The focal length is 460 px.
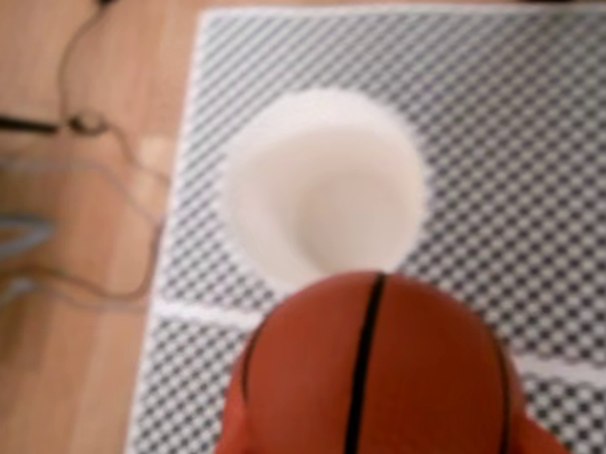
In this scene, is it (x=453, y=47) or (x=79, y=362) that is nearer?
(x=453, y=47)

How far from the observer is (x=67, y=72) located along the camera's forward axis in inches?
38.08

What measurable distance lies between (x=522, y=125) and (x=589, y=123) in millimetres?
35

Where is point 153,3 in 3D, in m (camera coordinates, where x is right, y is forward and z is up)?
(-0.298, 0.919, 0.448)

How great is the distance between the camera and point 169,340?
30.1 cm

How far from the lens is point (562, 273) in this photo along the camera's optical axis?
24.7cm

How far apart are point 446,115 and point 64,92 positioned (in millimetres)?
923

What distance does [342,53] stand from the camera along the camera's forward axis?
297 mm

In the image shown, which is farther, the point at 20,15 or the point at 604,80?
the point at 20,15

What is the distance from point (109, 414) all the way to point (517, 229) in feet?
2.661

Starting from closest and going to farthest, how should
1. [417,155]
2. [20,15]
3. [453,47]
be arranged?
[417,155]
[453,47]
[20,15]

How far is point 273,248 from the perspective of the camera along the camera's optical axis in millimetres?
226

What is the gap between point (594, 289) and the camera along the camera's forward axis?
0.794ft

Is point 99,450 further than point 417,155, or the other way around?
point 99,450

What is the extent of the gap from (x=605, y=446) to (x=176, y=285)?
0.842 ft

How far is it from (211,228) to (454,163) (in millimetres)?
159

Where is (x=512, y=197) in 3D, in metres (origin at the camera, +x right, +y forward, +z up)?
(0.120, 0.259, 0.017)

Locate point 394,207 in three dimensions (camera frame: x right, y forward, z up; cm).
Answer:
(5.2, 26.0, 1.1)

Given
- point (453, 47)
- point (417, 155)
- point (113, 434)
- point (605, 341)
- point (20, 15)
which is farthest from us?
point (20, 15)

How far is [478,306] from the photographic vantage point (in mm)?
257

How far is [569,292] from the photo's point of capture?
0.804 ft

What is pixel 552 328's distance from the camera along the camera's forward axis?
0.245 m

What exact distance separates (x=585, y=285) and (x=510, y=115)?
0.340 ft
